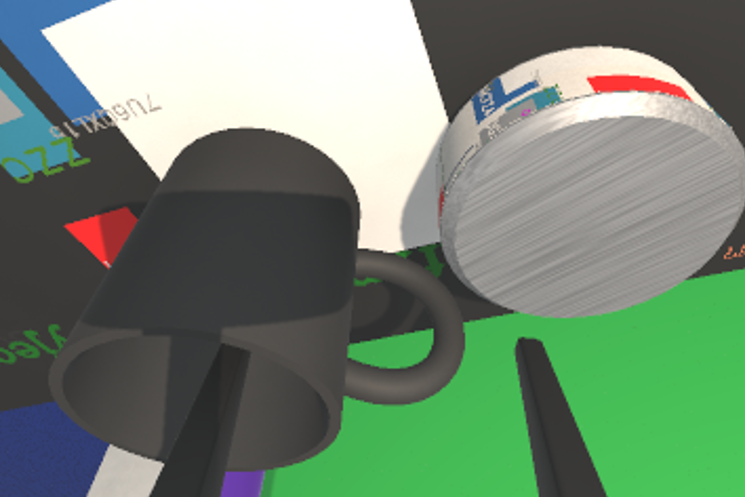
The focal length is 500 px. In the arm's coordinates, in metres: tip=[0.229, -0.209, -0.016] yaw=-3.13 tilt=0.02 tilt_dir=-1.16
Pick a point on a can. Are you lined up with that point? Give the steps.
Can: pixel (586, 184)
Spot straight below the gripper: (387, 204)
Gap right in the picture: about 0.051 m
Gap up in the picture: about 0.038 m
Picture right, in the arm's axes = (cos(yaw), sin(yaw)) = (cos(-3.13), sin(-3.13)) = (-1.000, -0.012)
Picture up, in the arm's axes = (-sin(yaw), cos(yaw)) = (0.012, -1.000)
Move = gap right * picture right + gap up * picture up = 0.051 * (-1.000, -0.012) + 0.038 * (0.012, -1.000) = (-0.051, -0.039) m
Goal = tip + move = (0.229, -0.209) + (-0.051, -0.039) = (0.178, -0.248) m
Distance to move = sqrt((-0.051)^2 + (-0.039)^2) = 0.064 m
Lined up (within 0.02 m)? 0.064 >= 0.02, so no
